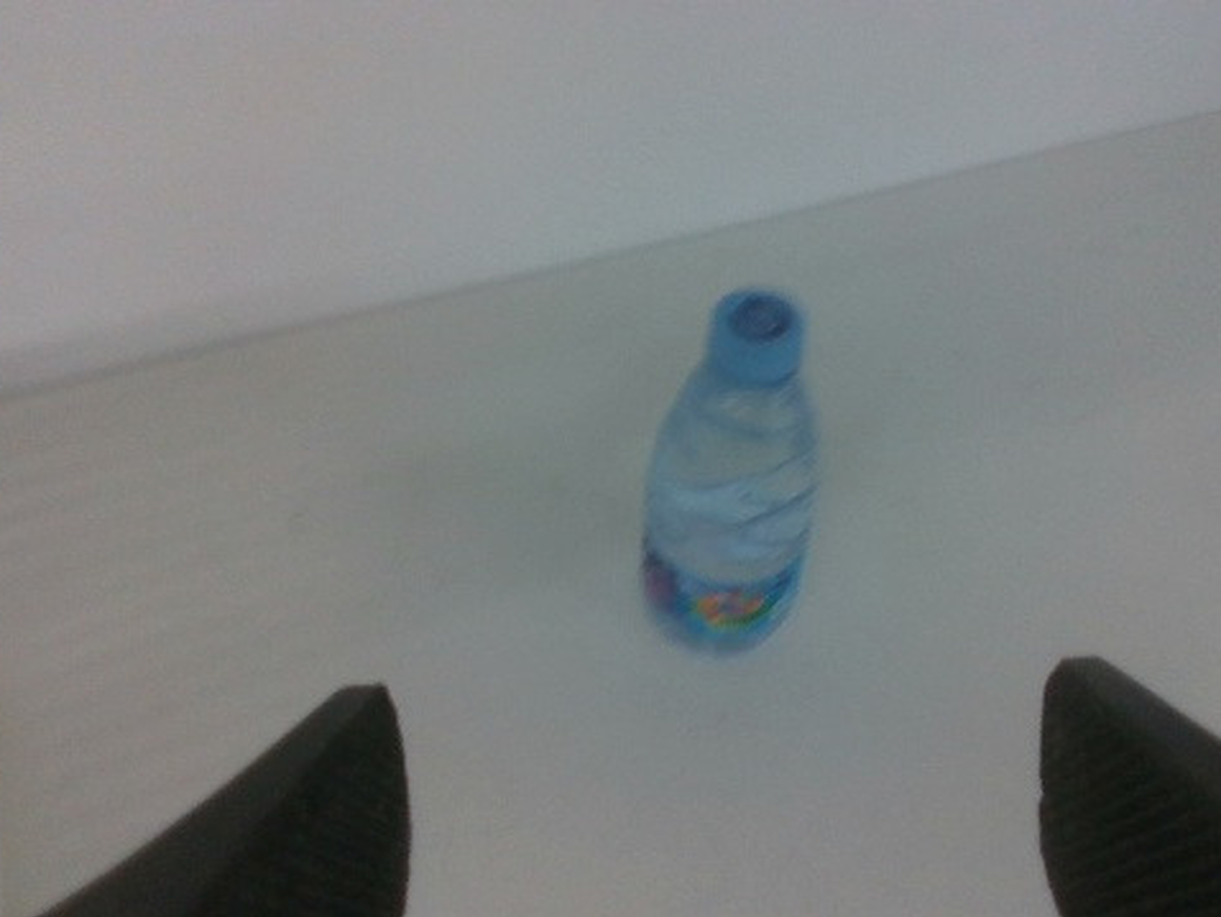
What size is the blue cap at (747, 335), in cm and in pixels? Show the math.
Physical size: about 3.0 cm
Edges: (710, 329), (801, 344)
Size in the image = sqrt((801 - 710)^2 + (344 - 329)^2) = 92 px
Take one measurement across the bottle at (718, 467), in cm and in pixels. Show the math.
Physical size: about 5.9 cm
Edges: (653, 457), (814, 482)
Size in the image = sqrt((814 - 653)^2 + (482 - 457)^2) = 163 px
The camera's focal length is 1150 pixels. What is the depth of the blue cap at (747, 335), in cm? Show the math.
Distance = focal length * physical size / size in the image = 1150 * 3.0 / 92 = 37.5 cm
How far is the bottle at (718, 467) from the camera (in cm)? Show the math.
Distance = focal length * physical size / size in the image = 1150 * 5.9 / 163 = 41.6 cm
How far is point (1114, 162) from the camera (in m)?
0.733
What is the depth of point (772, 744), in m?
0.449
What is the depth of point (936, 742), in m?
0.453
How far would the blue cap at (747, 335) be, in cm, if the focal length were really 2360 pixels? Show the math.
Distance = focal length * physical size / size in the image = 2360 * 3.0 / 92 = 77.0 cm
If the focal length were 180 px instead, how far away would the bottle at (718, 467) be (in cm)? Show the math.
Distance = focal length * physical size / size in the image = 180 * 5.9 / 163 = 6.5 cm
